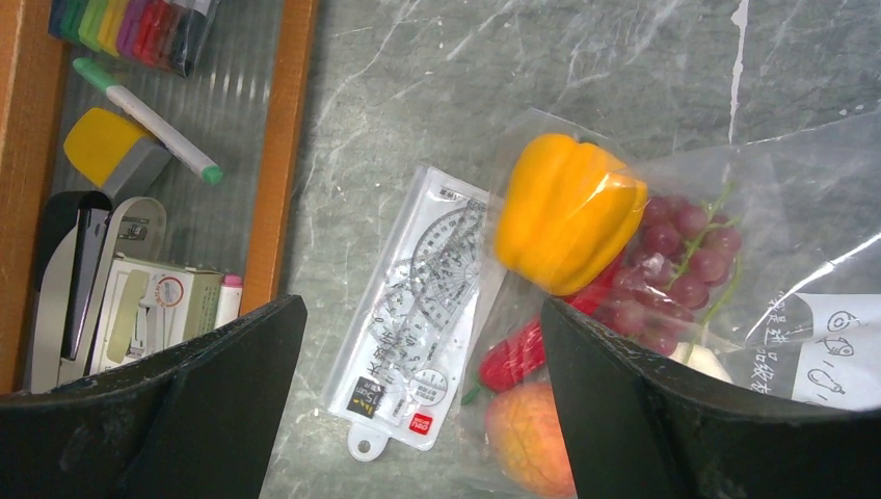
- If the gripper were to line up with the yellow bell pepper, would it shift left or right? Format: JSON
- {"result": "right"}
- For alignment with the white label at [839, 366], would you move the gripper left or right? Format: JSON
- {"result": "right"}
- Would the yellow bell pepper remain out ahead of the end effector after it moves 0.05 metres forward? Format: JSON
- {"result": true}
